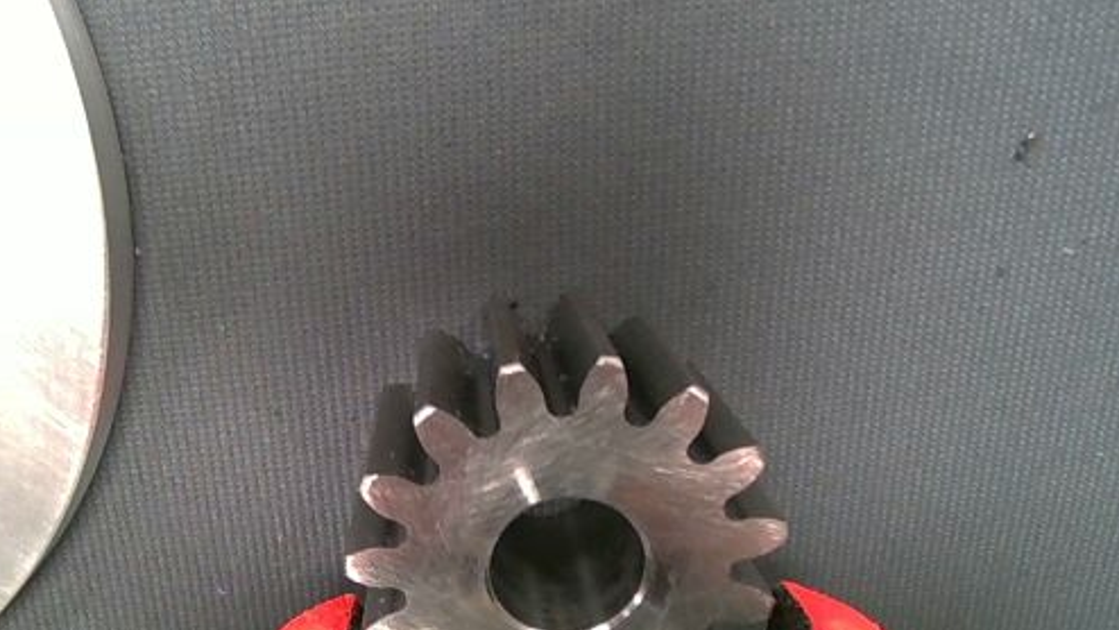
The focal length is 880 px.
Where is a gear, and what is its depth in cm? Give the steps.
Pixel: (549, 483)
Edge pixels: (364, 480), (735, 564)
Span in the image = sqrt((735 - 364)^2 + (564 - 480)^2) = 380 px
Real span ≈ 3.6 cm
Depth = focal length * real span / span in the image = 880 * 3.6 / 380 = 8.3 cm
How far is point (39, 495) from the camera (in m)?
0.095
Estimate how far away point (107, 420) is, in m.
0.097
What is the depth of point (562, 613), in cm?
8.8
